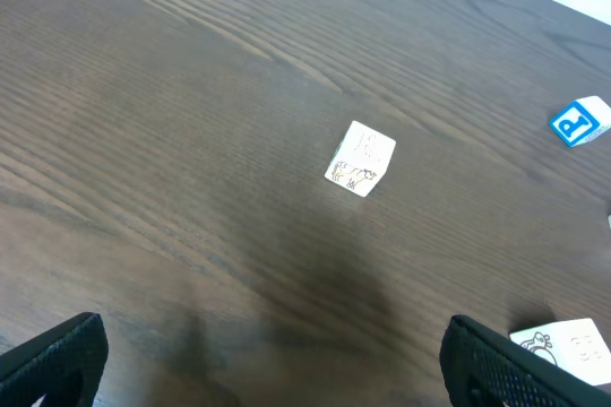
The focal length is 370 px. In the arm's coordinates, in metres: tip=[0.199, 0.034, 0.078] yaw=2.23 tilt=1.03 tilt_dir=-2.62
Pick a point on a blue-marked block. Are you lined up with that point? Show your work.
Blue-marked block: at (583, 119)
Spot straight below the gripper: (225, 376)
Gap right in the image ≈ 0.281 m
Gap up in the image ≈ 0.198 m
Image right, in the arm's axes = (cos(yaw), sin(yaw)) = (cos(2.23), sin(2.23)) = (-0.612, 0.790)
Image up, in the arm's axes = (-sin(yaw), cos(yaw)) = (-0.790, -0.612)
Move = gap right * image right + gap up * image up = 0.281 * (-0.612, 0.790) + 0.198 * (-0.790, -0.612) = (-0.328, 0.101) m
New position = tip + move = (0.199, 0.034) + (-0.328, 0.101) = (-0.129, 0.135) m
Length of the move = sqrt((-0.328)^2 + 0.101^2) = 0.343 m
Lined up (within 0.02 m)? 0.343 >= 0.02, so no
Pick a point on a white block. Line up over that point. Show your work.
White block: at (361, 158)
Spot straight below the gripper: (225, 376)
Gap right in the image ≈ 0.069 m
Gap up in the image ≈ 0.115 m
Image right, in the arm's axes = (cos(yaw), sin(yaw)) = (cos(2.23), sin(2.23)) = (-0.612, 0.790)
Image up, in the arm's axes = (-sin(yaw), cos(yaw)) = (-0.790, -0.612)
Move = gap right * image right + gap up * image up = 0.069 * (-0.612, 0.790) + 0.115 * (-0.790, -0.612) = (-0.133, -0.016) m
New position = tip + move = (0.199, 0.034) + (-0.133, -0.016) = (0.066, 0.018) m
Length of the move = sqrt((-0.133)^2 + (-0.016)^2) = 0.134 m
Lined up before the move (within 0.02 m)? 0.134 >= 0.02, so no
